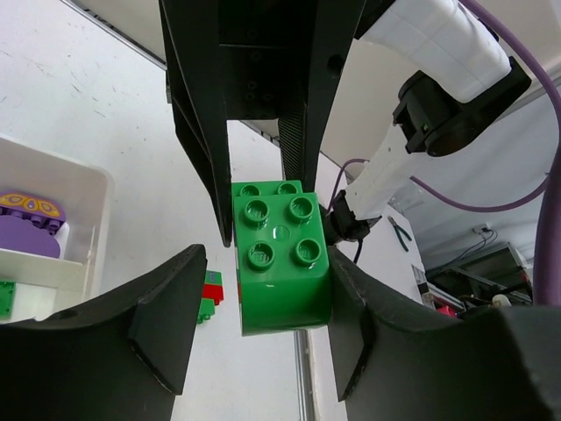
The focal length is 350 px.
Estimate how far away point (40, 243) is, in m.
0.317
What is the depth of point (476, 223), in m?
2.359
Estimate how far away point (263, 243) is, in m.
0.114
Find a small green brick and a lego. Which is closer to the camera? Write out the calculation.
Small green brick: at (209, 315), depth ≈ 42.6 cm
Lego: at (283, 262), depth ≈ 11.5 cm
Comparison: 11.5 < 42.6
Answer: lego
